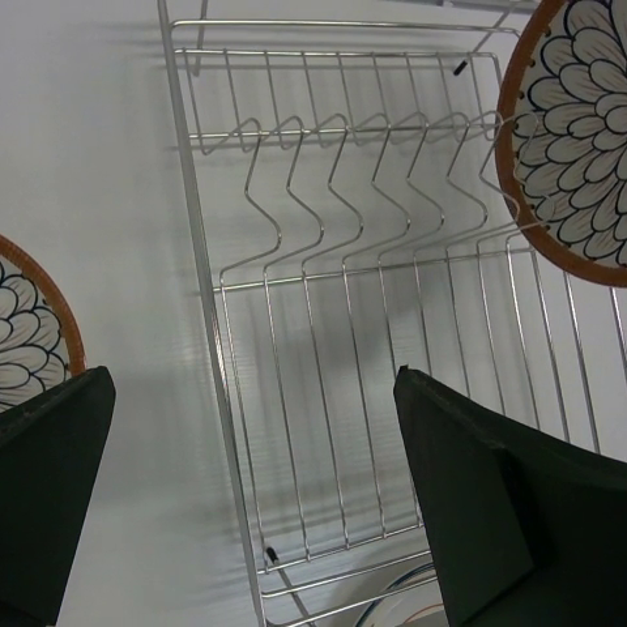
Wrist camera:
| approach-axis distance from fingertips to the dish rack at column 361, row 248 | 8.6 inches |
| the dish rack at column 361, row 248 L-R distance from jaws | right by 3.1 inches |
